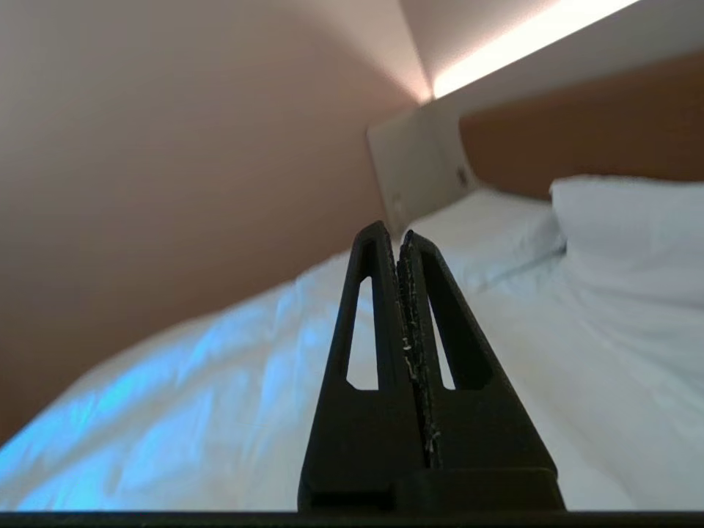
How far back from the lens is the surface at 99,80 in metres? 2.45
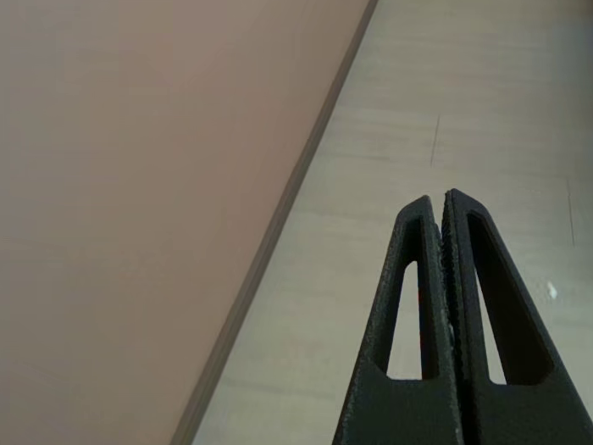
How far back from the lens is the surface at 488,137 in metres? 1.27
